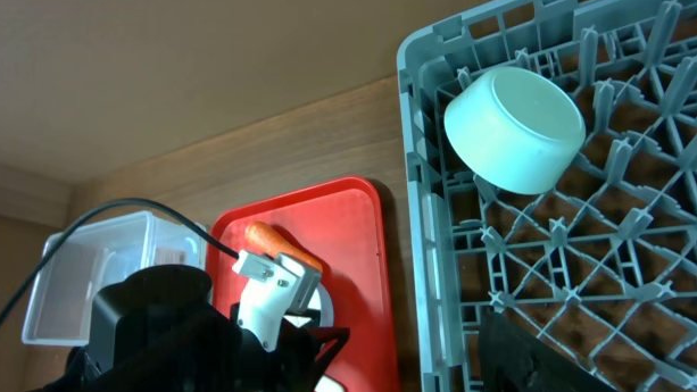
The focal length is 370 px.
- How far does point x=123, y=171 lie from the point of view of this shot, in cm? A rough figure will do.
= 80
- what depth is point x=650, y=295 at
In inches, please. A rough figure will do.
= 10
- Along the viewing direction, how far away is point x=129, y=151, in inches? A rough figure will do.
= 29
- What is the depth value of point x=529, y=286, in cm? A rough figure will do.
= 34
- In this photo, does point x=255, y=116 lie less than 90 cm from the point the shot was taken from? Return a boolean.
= True
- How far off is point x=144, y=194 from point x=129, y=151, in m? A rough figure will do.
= 0.09
